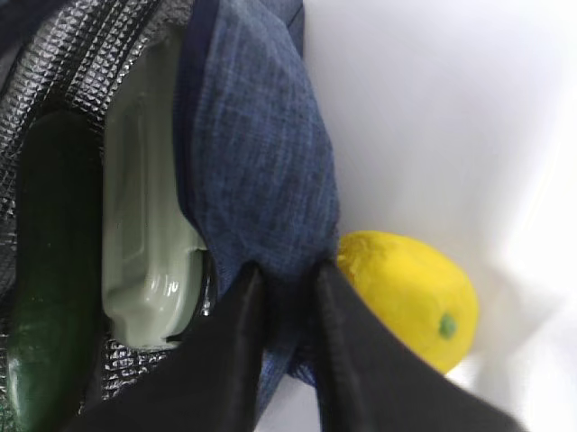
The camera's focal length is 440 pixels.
Operator: Give me the range from the camera to the spot at pixel (397, 410). Roughly is fine. Answer in a sentence.
Robot: I'd estimate 6 cm.
Operator: Which lies at a shorter distance from the camera: the spot at pixel (244, 336) or the spot at pixel (553, 194)? Tell me briefly.
Robot: The spot at pixel (244, 336), by the look of it.
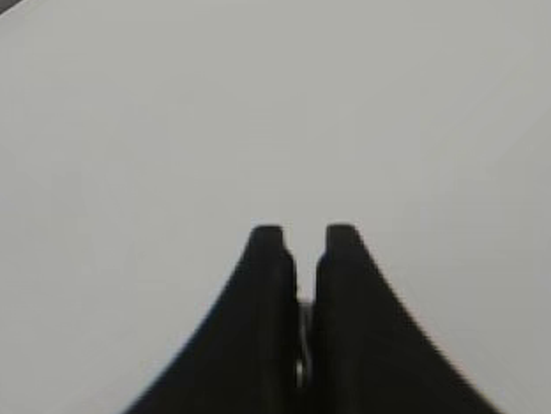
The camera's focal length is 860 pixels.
Operator: Give me the range from the camera to the spot at pixel (444, 374). Roughly is fine. Answer in a sentence.
Robot: I'd estimate 8 cm.
Operator: Which lies at a shorter distance from the camera: the spot at pixel (491, 2) or the spot at pixel (445, 273)? Tell me briefly.
Robot: The spot at pixel (445, 273), by the look of it.
